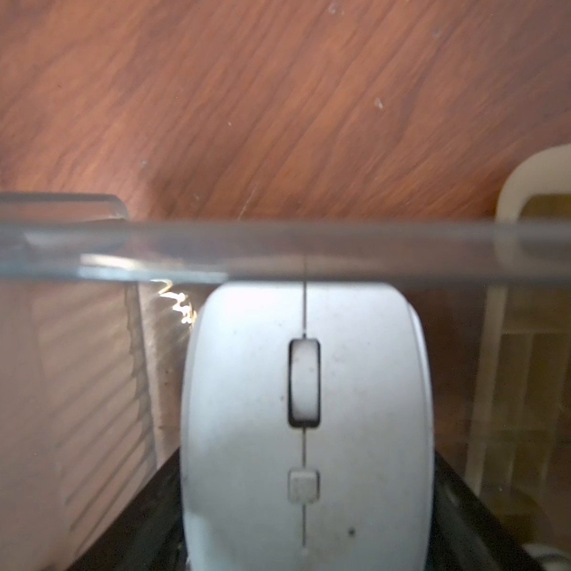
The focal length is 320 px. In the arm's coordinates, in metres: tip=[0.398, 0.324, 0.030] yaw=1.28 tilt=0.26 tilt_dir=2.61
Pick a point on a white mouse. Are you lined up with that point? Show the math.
White mouse: at (294, 443)
Spot straight below the gripper: (309, 427)
Gap right in the image ~ -0.006 m
Gap up in the image ~ 0.026 m (as if seen from straight overhead; perspective puts the point's pixel below the landing spot)
Image right, in the arm's axes = (cos(yaw), sin(yaw)) = (cos(1.28), sin(1.28)) = (0.287, 0.958)
Image up, in the arm's axes = (-sin(yaw), cos(yaw)) = (-0.958, 0.287)
Move = gap right * image right + gap up * image up = -0.006 * (0.287, 0.958) + 0.026 * (-0.958, 0.287) = (-0.027, 0.002) m
New position = tip + move = (0.398, 0.324) + (-0.027, 0.002) = (0.371, 0.326) m
Distance to move = sqrt((-0.027)**2 + 0.002**2) = 0.027 m
Lined up (within 0.02 m)? 0.027 >= 0.02, so no
